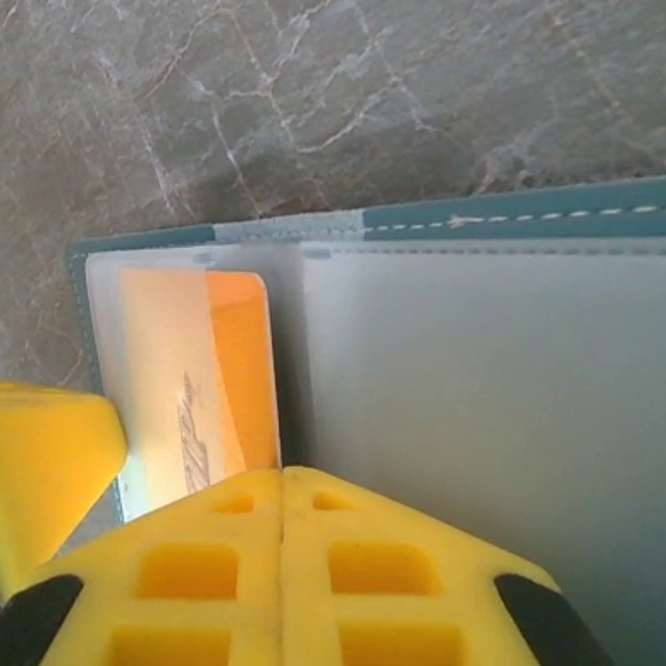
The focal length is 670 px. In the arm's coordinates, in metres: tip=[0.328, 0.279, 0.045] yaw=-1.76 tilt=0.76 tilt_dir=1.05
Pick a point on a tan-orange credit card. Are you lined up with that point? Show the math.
Tan-orange credit card: at (200, 420)
Where the gripper would land if it went straight down: (352, 458)
Offset right in the image ≈ -0.026 m
Offset up in the image ≈ 0.001 m
Image right, in the arm's axes = (cos(yaw), sin(yaw)) = (cos(-1.76), sin(-1.76)) = (-0.188, -0.982)
Image up, in the arm's axes = (-sin(yaw), cos(yaw)) = (0.982, -0.188)
Move = offset right × image right + offset up × image up = -0.026 × (-0.188, -0.982) + 0.001 × (0.982, -0.188) = (0.006, 0.025) m
Goal = tip + move = (0.328, 0.279) + (0.006, 0.025) = (0.334, 0.304) m
Length of the move = √(0.006² + 0.025²) = 0.026 m
Lined up (within 0.02 m)? 0.026 ≥ 0.02, so no
